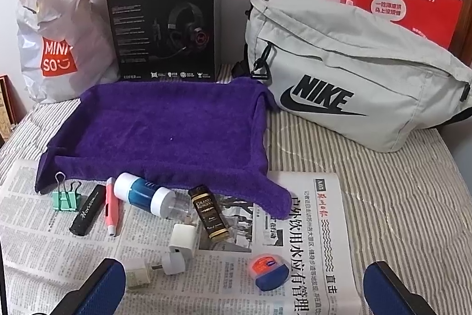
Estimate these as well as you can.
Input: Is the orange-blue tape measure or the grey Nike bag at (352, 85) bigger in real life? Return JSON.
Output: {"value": "grey Nike bag"}
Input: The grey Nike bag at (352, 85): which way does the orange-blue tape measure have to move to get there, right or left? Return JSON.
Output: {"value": "right"}
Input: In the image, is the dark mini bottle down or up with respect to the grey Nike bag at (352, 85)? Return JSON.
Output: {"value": "down"}
